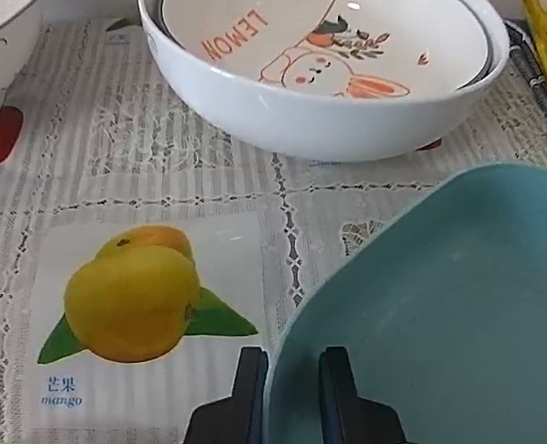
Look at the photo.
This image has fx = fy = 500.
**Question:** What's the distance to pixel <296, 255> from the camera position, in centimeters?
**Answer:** 21.9 cm

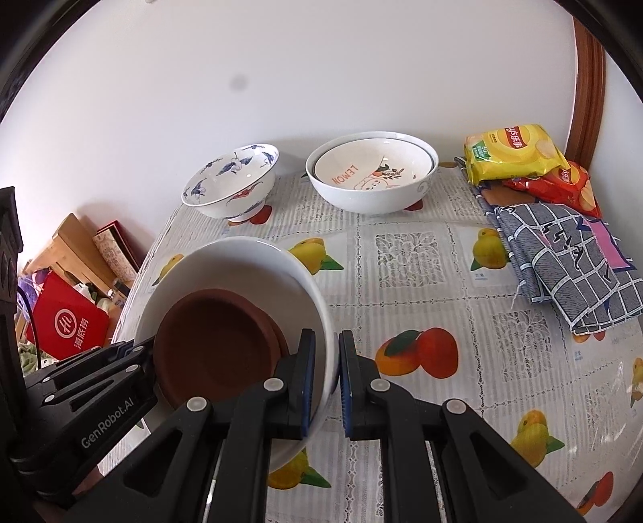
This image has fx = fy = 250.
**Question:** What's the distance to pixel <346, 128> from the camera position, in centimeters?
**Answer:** 40.3 cm

